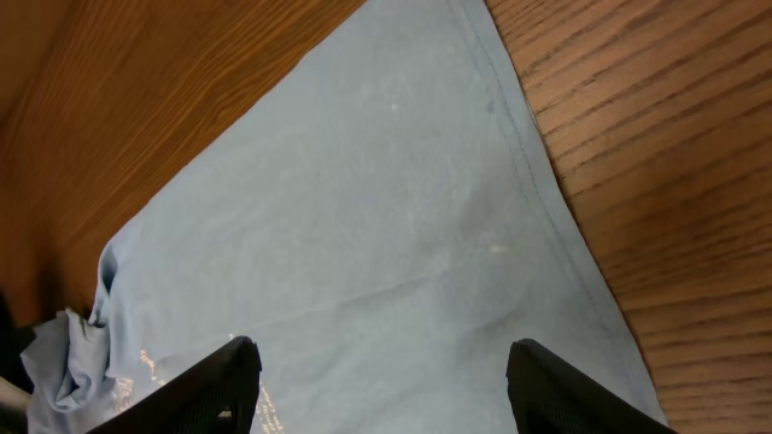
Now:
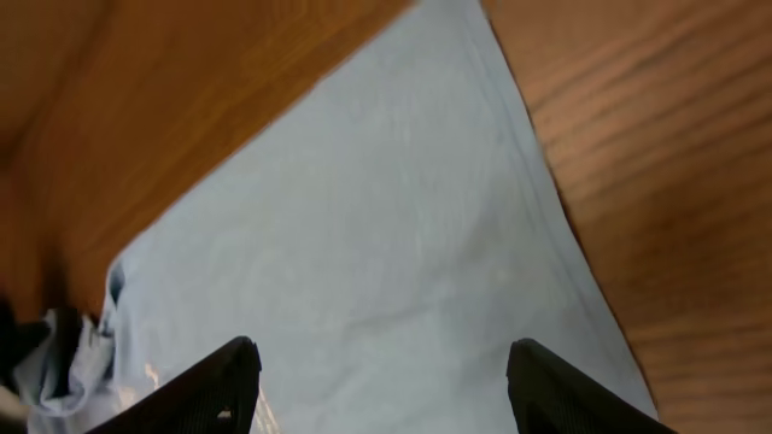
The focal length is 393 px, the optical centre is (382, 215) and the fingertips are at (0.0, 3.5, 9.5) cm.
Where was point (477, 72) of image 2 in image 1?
[465, 38]
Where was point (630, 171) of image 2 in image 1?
[624, 136]
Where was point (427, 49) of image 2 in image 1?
[414, 15]
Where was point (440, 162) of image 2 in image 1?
[430, 133]
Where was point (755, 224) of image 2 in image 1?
[753, 185]
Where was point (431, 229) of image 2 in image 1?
[421, 202]
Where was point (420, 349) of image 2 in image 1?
[413, 326]
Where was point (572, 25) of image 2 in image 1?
out of view
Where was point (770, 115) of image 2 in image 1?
[768, 71]
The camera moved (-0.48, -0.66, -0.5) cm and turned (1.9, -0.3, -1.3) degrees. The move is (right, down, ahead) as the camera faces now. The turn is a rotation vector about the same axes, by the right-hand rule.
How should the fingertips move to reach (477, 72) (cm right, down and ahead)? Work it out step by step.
Match in image 1: (465, 38)
Lens distortion: small
Corrected for the turn = (465, 38) rotated by (-1.9, 0.3, 1.3) degrees = (470, 55)
Parallax in y = 55 − 72 = -17 px
Pixels from centre = 55 − 215 = -160 px
Depth = (focal length × move down − pixels from centre × move ahead) / parallax = (393 × (-0.66) − (-160) × (-0.5)) / (-17) = (-259.38 − 80) / (-17) = -339.38 / (-17) = 20.0 cm
Right of the camera = (x − centre x) × depth / focal length = (477 − 382) × 20.0 / 393 = 4.8 cm
Down from the camera = (y − centre y) × depth / focal length = (72 − 215) × 20.0 / 393 = -7.3 cm
Offset = (right, down, depth) − fingertips = (4.8, -7.3, 20.0) − (0.0, 3.5, 9.5) = (4.8, -10.8, 10.5) cm
Between the fingers? no
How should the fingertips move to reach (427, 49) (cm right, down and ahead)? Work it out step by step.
Match in image 1: (414, 15)
Lens distortion: small
Corrected for the turn = (414, 15) rotated by (-1.9, 0.3, 1.3) degrees = (420, 32)
Parallax in y = 32 − 49 = -17 px
Pixels from centre = 32 − 215 = -183 px
Depth = (focal length × move down − pixels from centre × move ahead) / parallax = (393 × (-0.66) − (-183) × (-0.5)) / (-17) = (-259.38 − 91.5) / (-17) = -350.88 / (-17) = 20.6 cm
Right of the camera = (x − centre x) × depth / focal length = (427 − 382) × 20.6 / 393 = 2.4 cm
Down from the camera = (y − centre y) × depth / focal length = (49 − 215) × 20.6 / 393 = -8.7 cm
Offset = (right, down, depth) − fingertips = (2.4, -8.7, 20.6) − (0.0, 3.5, 9.5) = (2.4, -12.2, 11.1) cm
Between the fingers? no
